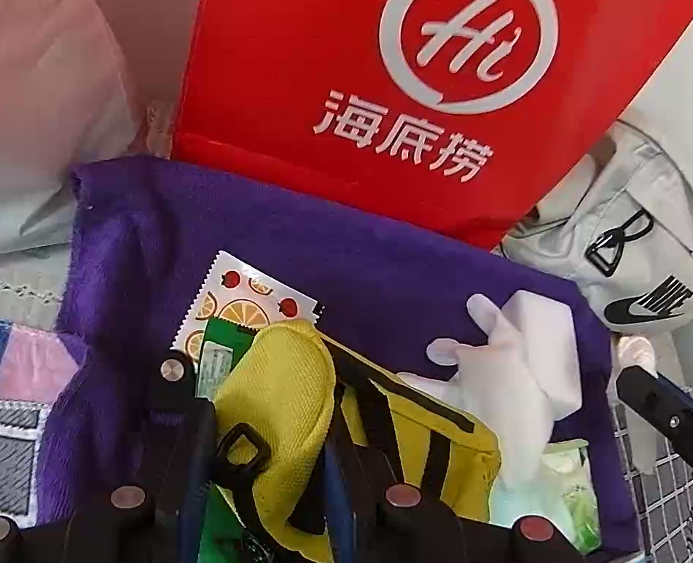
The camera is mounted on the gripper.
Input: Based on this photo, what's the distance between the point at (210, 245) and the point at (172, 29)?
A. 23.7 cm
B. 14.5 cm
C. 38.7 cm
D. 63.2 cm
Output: B.
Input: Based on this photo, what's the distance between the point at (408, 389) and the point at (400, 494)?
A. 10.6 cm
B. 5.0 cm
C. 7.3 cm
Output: C.
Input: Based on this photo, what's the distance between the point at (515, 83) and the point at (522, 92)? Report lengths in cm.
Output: 0.7 cm.
